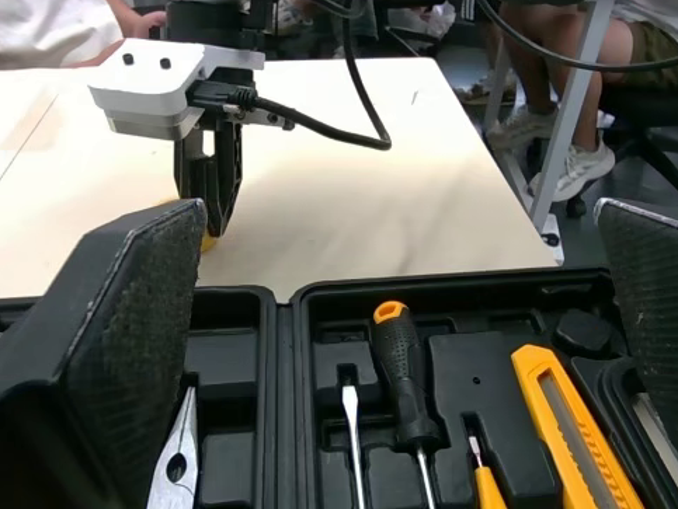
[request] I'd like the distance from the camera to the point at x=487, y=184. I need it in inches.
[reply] 18.1
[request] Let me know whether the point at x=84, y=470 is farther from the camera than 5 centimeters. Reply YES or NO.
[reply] YES.
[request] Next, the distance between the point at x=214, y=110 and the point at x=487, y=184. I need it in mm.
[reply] 257
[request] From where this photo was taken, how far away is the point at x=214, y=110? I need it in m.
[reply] 0.286
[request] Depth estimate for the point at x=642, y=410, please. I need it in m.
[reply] 0.237
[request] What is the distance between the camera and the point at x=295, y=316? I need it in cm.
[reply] 27.9
